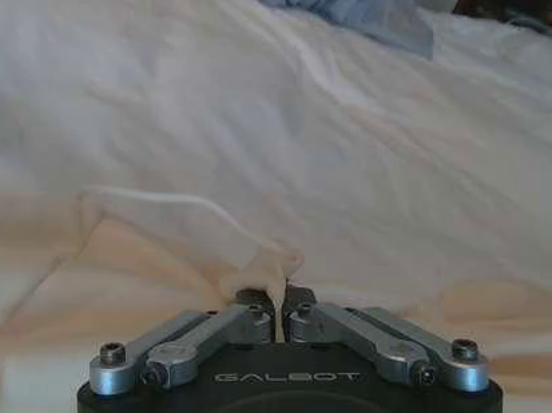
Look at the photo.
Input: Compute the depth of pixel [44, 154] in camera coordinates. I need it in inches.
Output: 13.3 in.
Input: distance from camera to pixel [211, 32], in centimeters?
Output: 61.5 cm.
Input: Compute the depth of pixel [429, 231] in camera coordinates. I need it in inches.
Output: 17.6 in.
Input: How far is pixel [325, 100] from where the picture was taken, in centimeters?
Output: 59.5 cm.
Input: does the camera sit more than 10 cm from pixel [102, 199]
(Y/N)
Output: Y.
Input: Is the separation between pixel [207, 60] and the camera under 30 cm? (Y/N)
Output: N.
